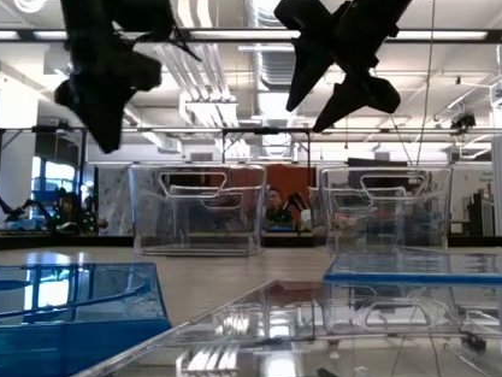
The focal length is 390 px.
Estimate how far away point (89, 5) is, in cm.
47.7
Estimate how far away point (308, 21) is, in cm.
38.1
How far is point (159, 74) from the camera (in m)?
0.539
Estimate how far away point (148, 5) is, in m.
0.511
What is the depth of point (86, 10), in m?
0.475
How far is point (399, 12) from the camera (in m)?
0.436
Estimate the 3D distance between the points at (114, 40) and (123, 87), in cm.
7.4
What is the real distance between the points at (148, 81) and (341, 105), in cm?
26.9
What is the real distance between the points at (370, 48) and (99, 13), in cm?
33.0
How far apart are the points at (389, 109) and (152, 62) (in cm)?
28.7
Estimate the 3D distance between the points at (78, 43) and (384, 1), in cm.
36.0
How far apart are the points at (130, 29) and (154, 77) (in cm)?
7.0
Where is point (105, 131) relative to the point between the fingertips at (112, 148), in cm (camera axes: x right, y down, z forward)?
-0.1, -1.9, -2.0
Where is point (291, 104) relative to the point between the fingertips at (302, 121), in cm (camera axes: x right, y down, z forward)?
-1.4, -1.5, -2.1
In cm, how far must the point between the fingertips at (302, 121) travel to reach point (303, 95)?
3.6
